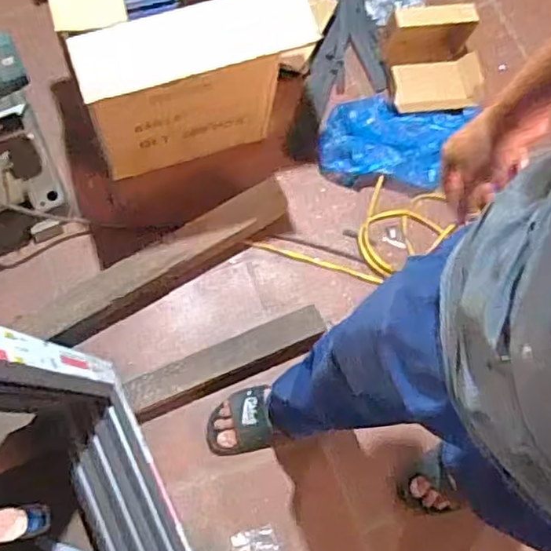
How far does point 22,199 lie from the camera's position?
121.8 cm

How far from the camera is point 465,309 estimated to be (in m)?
0.51

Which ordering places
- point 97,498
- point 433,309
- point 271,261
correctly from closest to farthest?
1. point 433,309
2. point 97,498
3. point 271,261

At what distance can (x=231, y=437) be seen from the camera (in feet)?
4.00

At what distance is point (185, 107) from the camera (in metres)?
1.25

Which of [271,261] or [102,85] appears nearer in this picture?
[102,85]

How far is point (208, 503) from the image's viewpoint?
1.19 meters

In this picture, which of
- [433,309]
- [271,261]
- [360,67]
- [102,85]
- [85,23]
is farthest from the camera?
[360,67]

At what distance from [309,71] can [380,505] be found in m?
0.96

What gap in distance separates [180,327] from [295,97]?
60.1 centimetres

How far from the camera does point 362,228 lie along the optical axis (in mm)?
1401

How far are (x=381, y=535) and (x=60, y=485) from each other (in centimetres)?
63.0

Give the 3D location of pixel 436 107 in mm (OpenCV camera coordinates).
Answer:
(359, -381, 1517)

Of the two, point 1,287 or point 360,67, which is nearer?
point 1,287

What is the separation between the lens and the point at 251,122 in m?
1.36

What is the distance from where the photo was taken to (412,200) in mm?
1428

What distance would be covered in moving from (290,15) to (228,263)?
1.734ft

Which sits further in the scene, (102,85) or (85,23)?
(85,23)

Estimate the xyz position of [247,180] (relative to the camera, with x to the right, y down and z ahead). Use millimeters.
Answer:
(-69, -219, 1478)

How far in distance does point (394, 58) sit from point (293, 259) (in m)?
0.56

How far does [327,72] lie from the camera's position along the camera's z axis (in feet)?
4.97

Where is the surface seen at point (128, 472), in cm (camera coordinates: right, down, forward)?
(-26.7, 35.9, 110.3)

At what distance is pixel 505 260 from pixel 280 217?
0.91 meters
